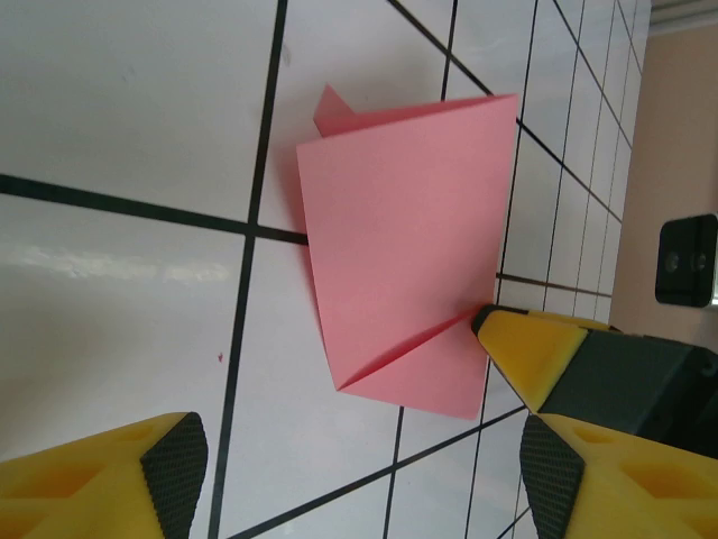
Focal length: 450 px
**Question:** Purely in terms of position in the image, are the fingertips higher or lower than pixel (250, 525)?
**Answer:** higher

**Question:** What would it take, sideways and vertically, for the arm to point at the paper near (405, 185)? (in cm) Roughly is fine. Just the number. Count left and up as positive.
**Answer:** (-2, +3)

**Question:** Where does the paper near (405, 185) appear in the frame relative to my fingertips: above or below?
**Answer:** above

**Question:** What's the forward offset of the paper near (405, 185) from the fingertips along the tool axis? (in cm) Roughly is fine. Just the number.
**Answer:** 9

